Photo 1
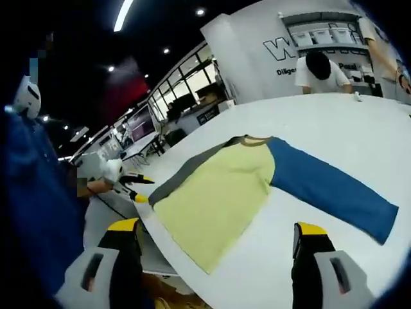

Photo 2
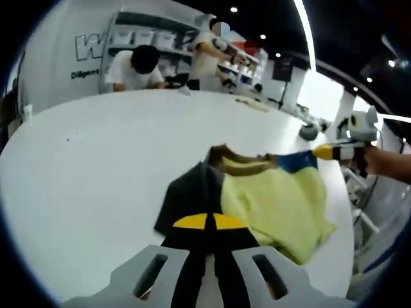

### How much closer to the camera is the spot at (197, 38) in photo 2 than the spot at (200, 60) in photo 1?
2.290 m

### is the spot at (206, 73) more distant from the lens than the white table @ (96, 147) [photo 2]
yes

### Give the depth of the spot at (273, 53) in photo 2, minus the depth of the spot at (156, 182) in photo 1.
3.113 m

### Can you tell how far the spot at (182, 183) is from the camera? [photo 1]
0.467 m

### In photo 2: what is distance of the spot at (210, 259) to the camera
0.107 m

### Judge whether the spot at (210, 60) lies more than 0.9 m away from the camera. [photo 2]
yes

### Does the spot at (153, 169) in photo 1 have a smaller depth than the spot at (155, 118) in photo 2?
no

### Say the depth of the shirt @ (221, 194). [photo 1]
0.342 m

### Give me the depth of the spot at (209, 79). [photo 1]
3.627 m

